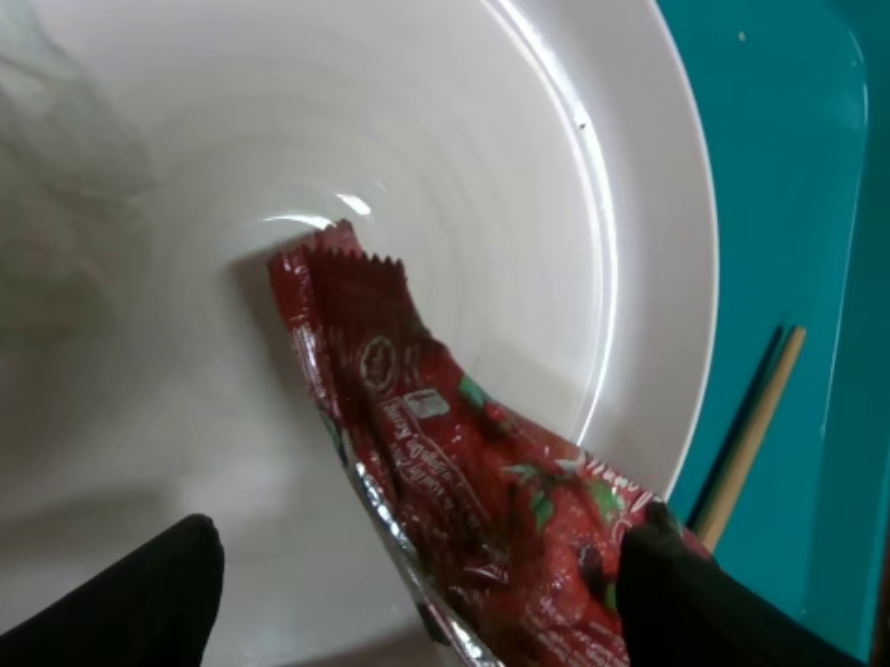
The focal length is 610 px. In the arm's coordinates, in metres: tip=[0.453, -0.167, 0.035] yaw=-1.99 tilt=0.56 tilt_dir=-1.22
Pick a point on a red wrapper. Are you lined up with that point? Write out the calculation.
Red wrapper: pixel (505, 512)
Where the gripper would land: (403, 534)
Offset right in the image ≈ 0.014 m
Offset up in the image ≈ 0.005 m
Image right, in the arm's axes = (cos(yaw), sin(yaw)) = (cos(-1.99), sin(-1.99)) = (-0.407, -0.913)
Image up, in the arm's axes = (-sin(yaw), cos(yaw)) = (0.913, -0.407)
Move = offset right × image right + offset up × image up = 0.014 × (-0.407, -0.913) + 0.005 × (0.913, -0.407) = (-0.001, -0.015) m
Target = tip + move = (0.453, -0.167) + (-0.001, -0.015) = (0.452, -0.182) m
Distance to move = √((-0.001)² + (-0.015)²) = 0.015 m
Lined up (within 0.02 m)? 0.015 < 0.02, so yes
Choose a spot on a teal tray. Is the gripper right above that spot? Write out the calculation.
Teal tray: pixel (818, 73)
Where the gripper would land: (403, 534)
Offset right in the image ≈ 0.141 m
Offset up in the image ≈ 0.106 m
Image right, in the arm's axes = (cos(yaw), sin(yaw)) = (cos(-1.99), sin(-1.99)) = (-0.407, -0.913)
Image up, in the arm's axes = (-sin(yaw), cos(yaw)) = (0.913, -0.407)
Move = offset right × image right + offset up × image up = 0.141 × (-0.407, -0.913) + 0.106 × (0.913, -0.407) = (0.039, -0.172) m
Target = tip + move = (0.453, -0.167) + (0.039, -0.172) = (0.492, -0.339) m
Distance to move = √(0.039² + (-0.172)²) = 0.176 m
Lined up (within 0.02 m)? 0.176 ≥ 0.02, so no
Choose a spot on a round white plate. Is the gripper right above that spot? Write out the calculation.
Round white plate: pixel (471, 123)
Where the gripper would land: (403, 534)
Offset right in the image ≈ 0.024 m
Offset up in the image ≈ 0.075 m
Image right, in the arm's axes = (cos(yaw), sin(yaw)) = (cos(-1.99), sin(-1.99)) = (-0.407, -0.913)
Image up, in the arm's axes = (-sin(yaw), cos(yaw)) = (0.913, -0.407)
Move = offset right × image right + offset up × image up = 0.024 × (-0.407, -0.913) + 0.075 × (0.913, -0.407) = (0.059, -0.052) m
Target = tip + move = (0.453, -0.167) + (0.059, -0.052) = (0.512, -0.219) m
Distance to move = √(0.059² + (-0.052)²) = 0.079 m
Lined up (within 0.02 m)? 0.079 ≥ 0.02, so no
